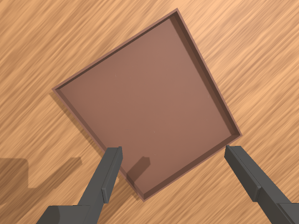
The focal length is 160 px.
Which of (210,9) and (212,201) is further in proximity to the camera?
(212,201)

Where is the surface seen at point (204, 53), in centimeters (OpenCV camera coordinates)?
(6.6, -7.0, 18.8)

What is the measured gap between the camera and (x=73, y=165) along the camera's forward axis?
19.6cm

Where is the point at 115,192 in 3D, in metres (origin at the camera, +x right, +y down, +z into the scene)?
(-0.043, 0.105, 0.208)

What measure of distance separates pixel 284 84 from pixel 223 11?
0.415 feet

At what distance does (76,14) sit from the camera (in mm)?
169

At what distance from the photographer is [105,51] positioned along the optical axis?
6.99 inches

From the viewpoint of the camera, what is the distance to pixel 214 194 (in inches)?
8.87

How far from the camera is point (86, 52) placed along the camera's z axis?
17.6 cm

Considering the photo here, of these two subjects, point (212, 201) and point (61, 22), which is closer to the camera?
point (61, 22)

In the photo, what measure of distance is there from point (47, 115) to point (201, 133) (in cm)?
18.3

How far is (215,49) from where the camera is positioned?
0.620 ft

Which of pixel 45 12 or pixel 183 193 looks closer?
pixel 45 12

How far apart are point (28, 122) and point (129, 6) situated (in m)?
0.17

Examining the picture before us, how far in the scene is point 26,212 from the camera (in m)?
0.20

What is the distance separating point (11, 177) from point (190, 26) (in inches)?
10.53

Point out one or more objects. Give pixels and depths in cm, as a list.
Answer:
- tray (152,105): 19.0 cm

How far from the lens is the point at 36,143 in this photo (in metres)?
0.19
